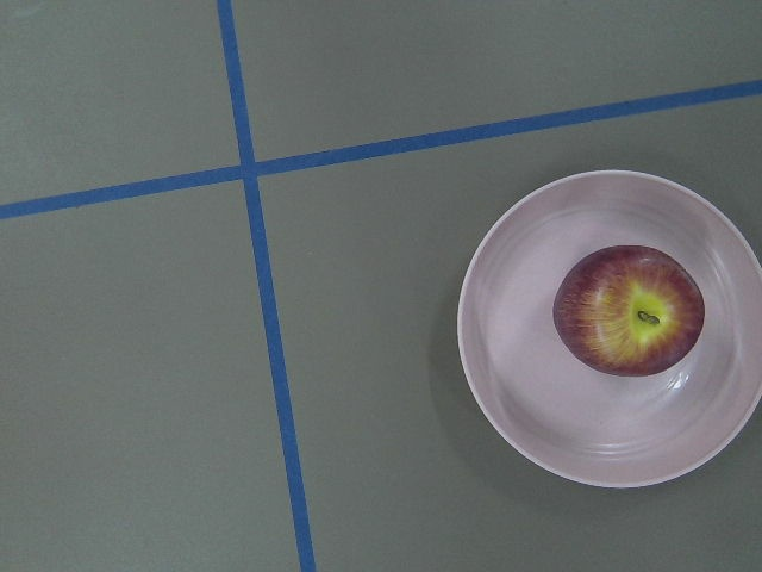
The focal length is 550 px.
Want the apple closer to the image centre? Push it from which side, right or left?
right
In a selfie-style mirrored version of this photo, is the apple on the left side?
yes
